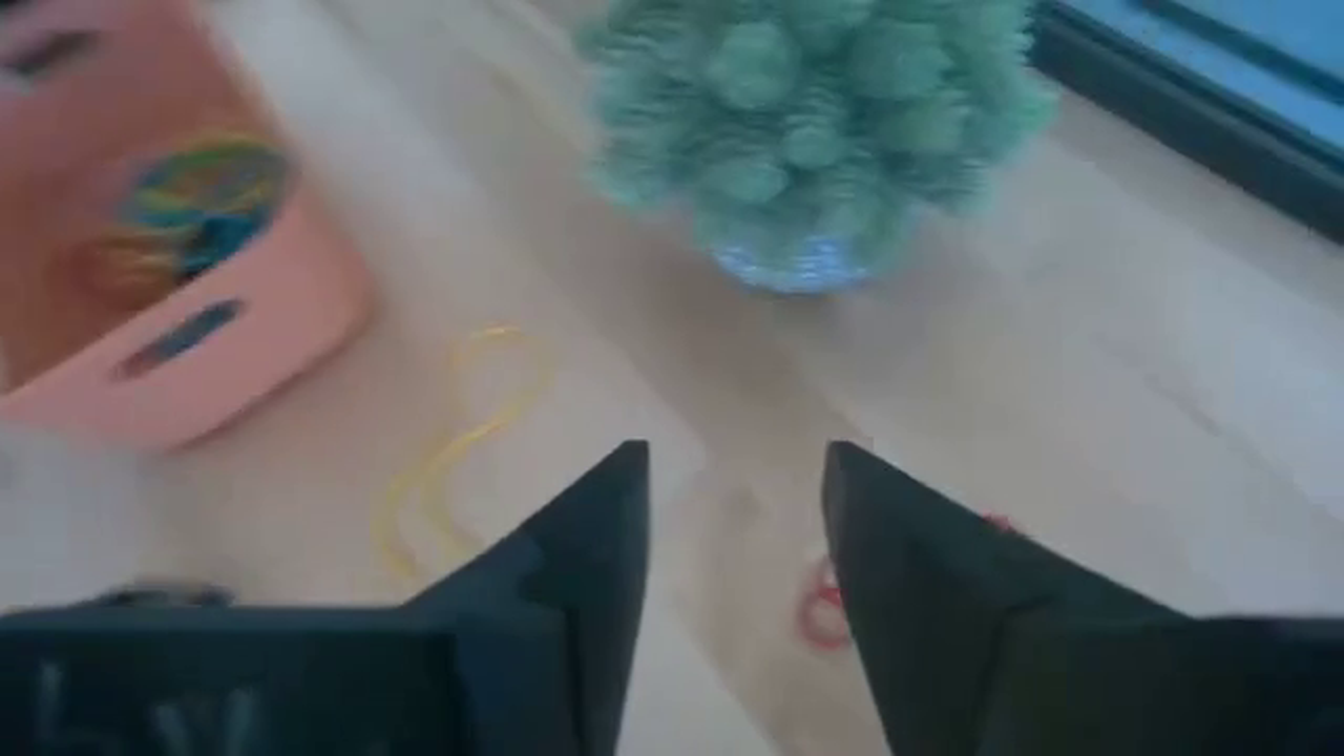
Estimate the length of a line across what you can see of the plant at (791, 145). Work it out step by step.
Physical span ≈ 13.1 cm
Edges: (601, 145), (1019, 145)
Apparent span = 1019 - 601 = 418 px
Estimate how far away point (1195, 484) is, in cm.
23.5
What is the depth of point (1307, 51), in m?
0.300
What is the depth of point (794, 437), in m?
0.260
